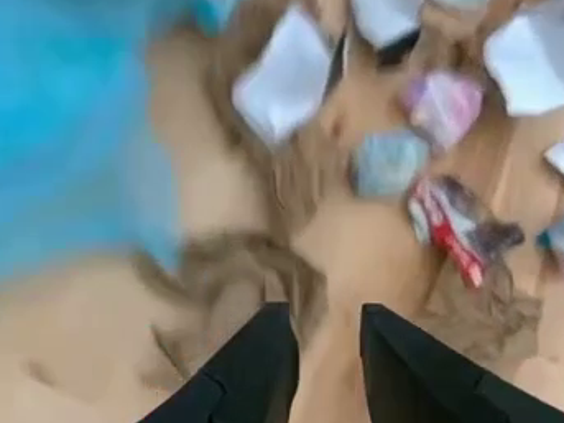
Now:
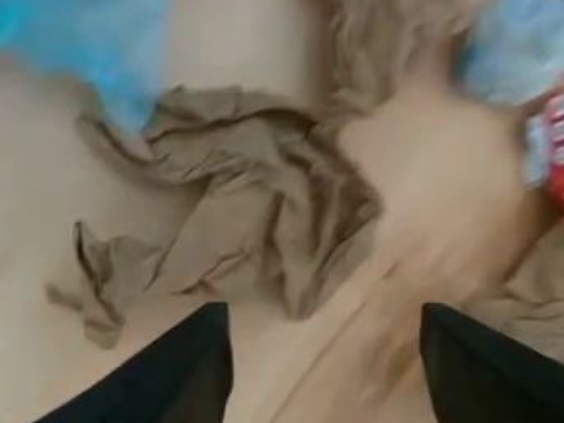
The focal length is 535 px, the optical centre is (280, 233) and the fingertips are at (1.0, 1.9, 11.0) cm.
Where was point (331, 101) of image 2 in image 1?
[280, 224]
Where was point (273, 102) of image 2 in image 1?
[246, 234]
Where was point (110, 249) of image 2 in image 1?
[175, 335]
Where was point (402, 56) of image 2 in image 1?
[315, 188]
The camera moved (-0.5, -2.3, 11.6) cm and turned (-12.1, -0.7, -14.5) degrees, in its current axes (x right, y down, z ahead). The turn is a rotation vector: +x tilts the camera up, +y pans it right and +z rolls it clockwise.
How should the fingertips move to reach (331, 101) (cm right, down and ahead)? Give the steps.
In image 1: (280, 224)
Lens distortion: small
With the camera's turn undone = (280, 224) rotated by (12.1, 0.7, 14.5) degrees = (303, 111)
Shift in x = 303 − 331 = -28 px
Pixels from centre = 303 − 280 = 23 px
Depth = (focal length × move right − pixels from centre × move ahead) ÷ shift = (535 × (-0.5) − 23 × 11.6) ÷ (-28) = (-267.5 − 266.8) ÷ (-28) = -534.3 ÷ (-28) = 19.1 cm
Right of the camera = (x − centre x) × depth ÷ focal length = (331 − 280) × 19.1 ÷ 535 = 1.8 cm
Down from the camera = (y − centre y) × depth ÷ focal length = (101 − 233) × 19.1 ÷ 535 = -4.7 cm
Offset = (right, down, depth) − fingertips = (1.8, -4.7, 19.1) − (1.0, 1.9, 11.0) = (0.8, -6.6, 8.1) cm
Between the fingers? no
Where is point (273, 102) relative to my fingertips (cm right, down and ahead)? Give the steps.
In image 1: (246, 234)
Lens distortion: small, but the point shifts too little to triangulate reliably
Estimated depth ≈ 17.1 cm
Right of the camera = (x − centre x) × depth ÷ focal length = (273 − 280) × 17.1 ÷ 535 = -0.2 cm
Down from the camera = (y − centre y) × depth ÷ focal length = (102 − 233) × 17.1 ÷ 535 = -4.2 cm
Offset = (right, down, depth) − fingertips = (-0.2, -4.2, 17.1) − (1.0, 1.9, 11.0) = (-1.2, -6.1, 6.1) cm
Between the fingers? no
